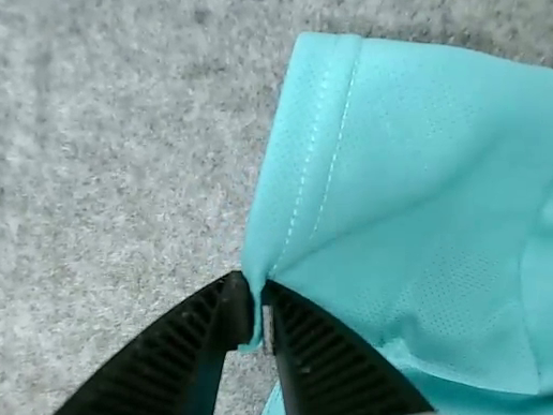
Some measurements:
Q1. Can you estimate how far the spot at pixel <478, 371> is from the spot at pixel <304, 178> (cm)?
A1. 8.2 cm

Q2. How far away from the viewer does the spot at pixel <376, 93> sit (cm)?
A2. 12.3 cm

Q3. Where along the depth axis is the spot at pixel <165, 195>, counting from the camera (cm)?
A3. 14.9 cm

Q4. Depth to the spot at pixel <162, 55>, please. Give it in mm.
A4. 134 mm

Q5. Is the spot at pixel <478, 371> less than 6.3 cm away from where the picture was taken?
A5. No

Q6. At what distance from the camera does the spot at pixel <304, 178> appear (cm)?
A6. 13.0 cm

